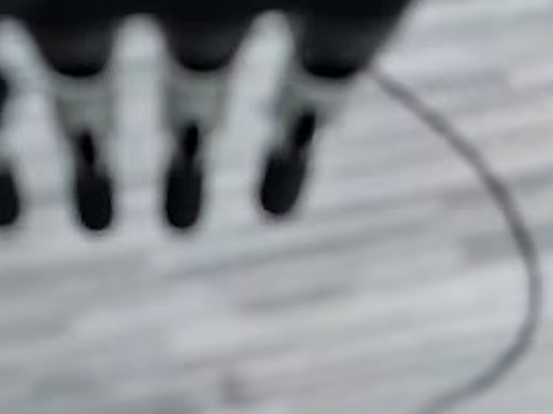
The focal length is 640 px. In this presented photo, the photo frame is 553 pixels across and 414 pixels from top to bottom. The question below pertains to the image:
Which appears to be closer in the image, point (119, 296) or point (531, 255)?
point (119, 296)

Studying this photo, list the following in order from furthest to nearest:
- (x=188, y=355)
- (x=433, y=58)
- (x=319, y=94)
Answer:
(x=433, y=58)
(x=188, y=355)
(x=319, y=94)

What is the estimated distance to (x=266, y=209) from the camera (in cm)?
16.8

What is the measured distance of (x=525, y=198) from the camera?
80.7 centimetres

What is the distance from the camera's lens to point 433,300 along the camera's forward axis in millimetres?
727

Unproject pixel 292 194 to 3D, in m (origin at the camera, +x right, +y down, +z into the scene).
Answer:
(0.004, -0.003, 0.162)

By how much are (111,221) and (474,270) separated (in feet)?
2.092

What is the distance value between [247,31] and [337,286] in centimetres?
63.6

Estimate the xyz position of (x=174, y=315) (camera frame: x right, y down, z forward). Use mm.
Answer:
(-110, 116, 695)

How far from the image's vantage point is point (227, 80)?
0.448 ft

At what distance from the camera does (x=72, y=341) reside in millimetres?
669

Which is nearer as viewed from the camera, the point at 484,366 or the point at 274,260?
the point at 484,366

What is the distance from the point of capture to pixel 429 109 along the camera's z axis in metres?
0.874

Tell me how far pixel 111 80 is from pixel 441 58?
835 mm

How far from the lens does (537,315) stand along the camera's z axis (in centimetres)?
72.6

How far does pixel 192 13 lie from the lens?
0.098 metres

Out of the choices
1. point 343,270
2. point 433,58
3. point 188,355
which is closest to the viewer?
point 188,355

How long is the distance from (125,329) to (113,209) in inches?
21.45

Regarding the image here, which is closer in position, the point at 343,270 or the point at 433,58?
the point at 343,270

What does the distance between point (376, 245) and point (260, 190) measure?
0.609 metres

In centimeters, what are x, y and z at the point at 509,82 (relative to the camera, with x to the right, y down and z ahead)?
(27.3, -14.1, 90.1)

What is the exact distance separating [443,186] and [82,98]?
71.7cm

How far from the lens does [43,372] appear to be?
646 millimetres
